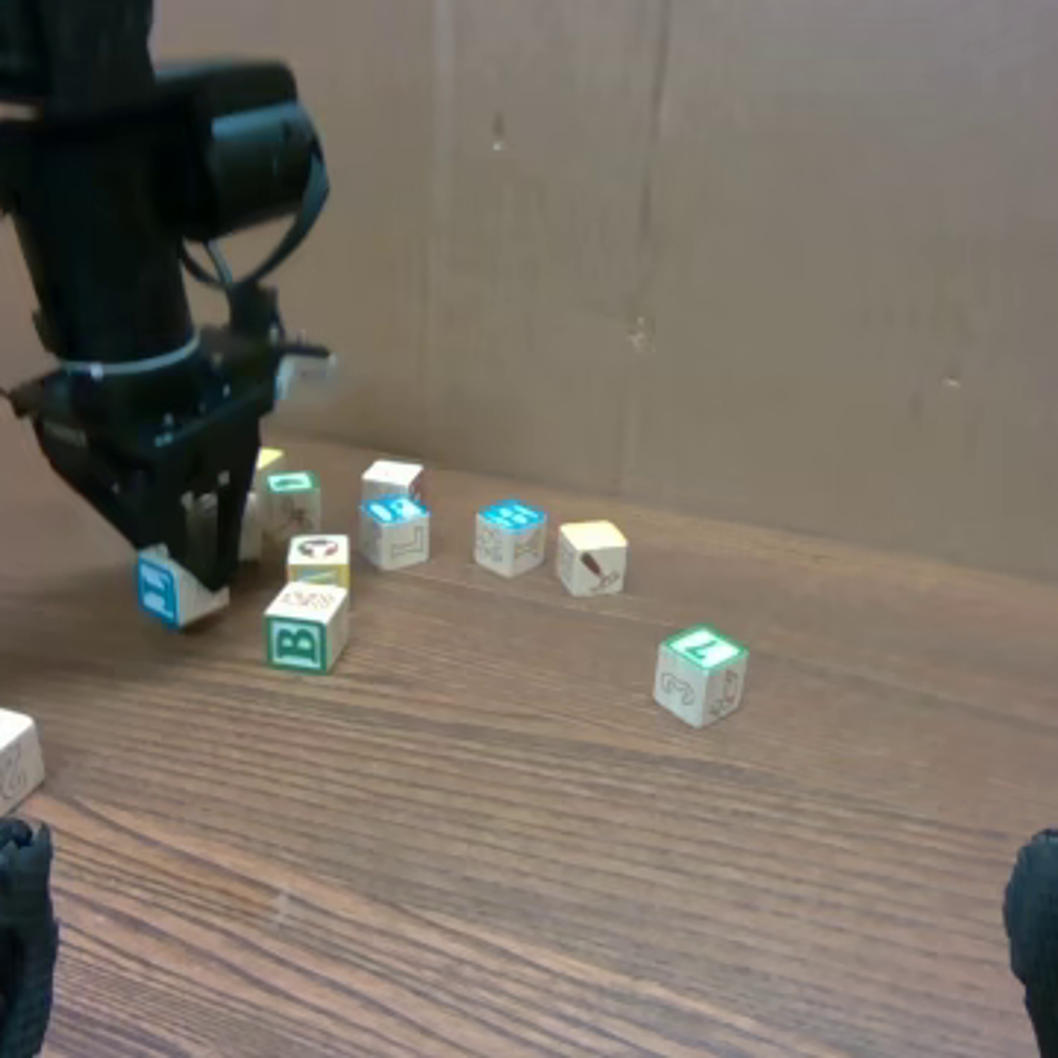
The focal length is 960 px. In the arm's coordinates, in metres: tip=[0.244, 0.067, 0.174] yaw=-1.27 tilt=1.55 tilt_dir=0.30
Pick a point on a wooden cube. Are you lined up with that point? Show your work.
Wooden cube: pixel (310, 612)
Going straight down, the gripper lands: below the image
Gap right in the image ≈ -0.104 m
Gap up in the image ≈ 0.303 m
Image right, in the arm's axes = (cos(yaw), sin(yaw)) = (cos(-1.27), sin(-1.27)) = (0.296, -0.955)
Image up, in the arm's axes = (-sin(yaw), cos(yaw)) = (0.955, 0.296)
Move = gap right × image right + gap up × image up = -0.104 × (0.296, -0.955) + 0.303 × (0.955, 0.296) = (0.259, 0.189) m
Target = tip + move = (0.244, 0.067) + (0.259, 0.189) = (0.503, 0.256) m
Length of the move = √(0.259² + 0.189²) = 0.321 m
Lined up (within 0.02 m)? 0.321 ≥ 0.02, so no
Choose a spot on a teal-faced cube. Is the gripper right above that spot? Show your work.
Teal-faced cube: pixel (512, 524)
Going straight down, the gripper lands: below the image
Gap right in the image ≈ -0.016 m
Gap up in the image ≈ 0.409 m
Image right, in the arm's axes = (cos(yaw), sin(yaw)) = (cos(-1.27), sin(-1.27)) = (0.296, -0.955)
Image up, in the arm's axes = (-sin(yaw), cos(yaw)) = (0.955, 0.296)
Move = gap right × image right + gap up × image up = -0.016 × (0.296, -0.955) + 0.409 × (0.955, 0.296) = (0.386, 0.136) m
Target = tip + move = (0.244, 0.067) + (0.386, 0.136) = (0.630, 0.203) m
Length of the move = √(0.386² + 0.136²) = 0.409 m
Lined up (within 0.02 m)? 0.409 ≥ 0.02, so no
